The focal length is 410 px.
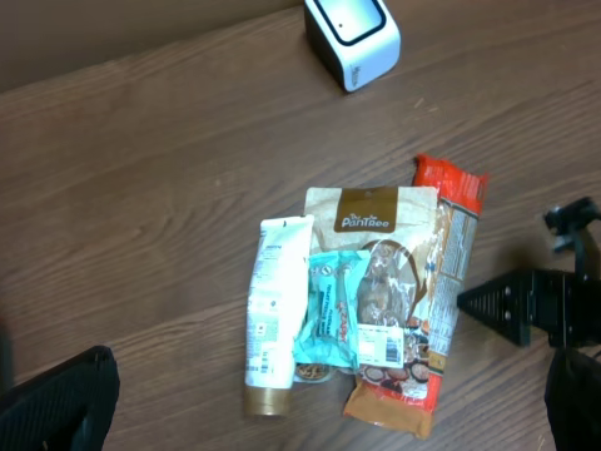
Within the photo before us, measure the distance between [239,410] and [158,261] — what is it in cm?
19.9

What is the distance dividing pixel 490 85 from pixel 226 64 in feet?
1.214

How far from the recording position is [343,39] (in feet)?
1.637

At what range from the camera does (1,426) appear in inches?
2.58

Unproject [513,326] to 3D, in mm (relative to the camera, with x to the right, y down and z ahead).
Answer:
(188, 89, 344)

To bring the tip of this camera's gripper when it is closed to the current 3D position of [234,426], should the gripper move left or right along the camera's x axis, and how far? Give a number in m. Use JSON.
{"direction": "left", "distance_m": 0.076}

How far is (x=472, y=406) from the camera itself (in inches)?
17.10

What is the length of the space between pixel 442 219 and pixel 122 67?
1.596ft

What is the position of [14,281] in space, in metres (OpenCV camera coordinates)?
(-0.345, 0.067, 0.509)

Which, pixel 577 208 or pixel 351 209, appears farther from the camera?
pixel 351 209

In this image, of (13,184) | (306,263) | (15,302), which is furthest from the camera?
(13,184)

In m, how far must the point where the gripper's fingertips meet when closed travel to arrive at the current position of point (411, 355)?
0.356

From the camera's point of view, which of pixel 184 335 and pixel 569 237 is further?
pixel 184 335

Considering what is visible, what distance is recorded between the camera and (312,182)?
0.521 meters

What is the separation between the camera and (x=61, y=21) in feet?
1.757

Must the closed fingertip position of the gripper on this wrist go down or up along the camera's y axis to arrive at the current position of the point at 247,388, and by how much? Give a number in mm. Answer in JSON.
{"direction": "down", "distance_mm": 134}

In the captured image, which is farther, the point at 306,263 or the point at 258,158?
the point at 258,158

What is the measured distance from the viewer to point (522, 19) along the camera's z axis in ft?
1.878

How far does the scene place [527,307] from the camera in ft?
1.107

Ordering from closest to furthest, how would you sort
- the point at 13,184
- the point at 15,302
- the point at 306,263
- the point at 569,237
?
the point at 569,237 → the point at 306,263 → the point at 15,302 → the point at 13,184

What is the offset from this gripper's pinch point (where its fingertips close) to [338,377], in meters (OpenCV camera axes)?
(0.038, 0.136, 0.358)

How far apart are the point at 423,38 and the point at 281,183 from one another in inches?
11.80

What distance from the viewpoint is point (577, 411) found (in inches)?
2.96

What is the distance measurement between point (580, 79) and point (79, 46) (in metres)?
0.696

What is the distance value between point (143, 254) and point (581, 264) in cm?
47.3

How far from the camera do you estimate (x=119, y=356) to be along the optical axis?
0.476 m

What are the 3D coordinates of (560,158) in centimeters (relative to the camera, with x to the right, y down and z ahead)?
(34.0, -8.8, 50.9)
